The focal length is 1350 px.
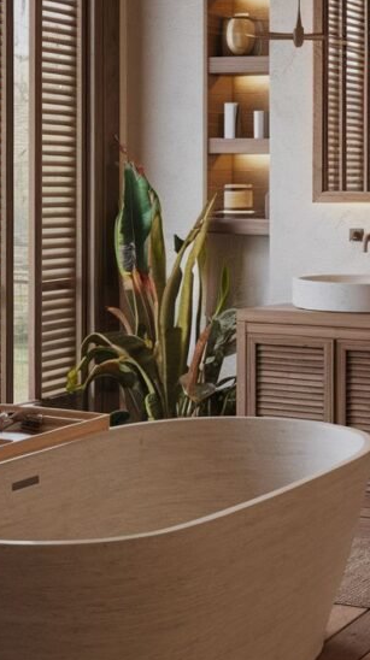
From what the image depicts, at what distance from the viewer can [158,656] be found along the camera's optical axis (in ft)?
9.75

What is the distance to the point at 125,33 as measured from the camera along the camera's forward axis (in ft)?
19.0

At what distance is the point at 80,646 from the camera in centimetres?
286

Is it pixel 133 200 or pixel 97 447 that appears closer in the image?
pixel 97 447

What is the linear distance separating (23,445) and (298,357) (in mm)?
1698

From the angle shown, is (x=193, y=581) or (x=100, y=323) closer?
(x=193, y=581)

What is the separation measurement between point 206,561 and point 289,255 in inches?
106

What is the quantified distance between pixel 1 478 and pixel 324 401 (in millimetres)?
1794

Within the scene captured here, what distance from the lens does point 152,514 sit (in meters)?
4.13

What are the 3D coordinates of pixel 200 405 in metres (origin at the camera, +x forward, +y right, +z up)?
(5.52, 0.06, -0.31)

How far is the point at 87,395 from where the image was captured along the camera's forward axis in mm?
5698

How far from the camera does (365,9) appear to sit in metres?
5.26

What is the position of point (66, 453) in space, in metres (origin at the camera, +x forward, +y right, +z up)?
(3.72, -0.32, -0.34)

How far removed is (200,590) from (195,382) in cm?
230

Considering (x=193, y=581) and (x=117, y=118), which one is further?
(x=117, y=118)

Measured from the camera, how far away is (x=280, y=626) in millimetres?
3386

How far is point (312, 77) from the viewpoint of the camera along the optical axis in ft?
17.7

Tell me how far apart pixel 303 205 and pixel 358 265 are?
33 cm

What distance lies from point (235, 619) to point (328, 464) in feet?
3.18

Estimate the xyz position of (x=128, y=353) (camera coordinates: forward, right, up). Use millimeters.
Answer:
(5321, -223, -92)

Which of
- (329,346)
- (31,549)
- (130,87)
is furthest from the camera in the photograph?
(130,87)

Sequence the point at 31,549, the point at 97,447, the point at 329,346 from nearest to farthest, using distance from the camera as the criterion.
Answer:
the point at 31,549 → the point at 97,447 → the point at 329,346

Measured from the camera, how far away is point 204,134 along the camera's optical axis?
18.5 feet
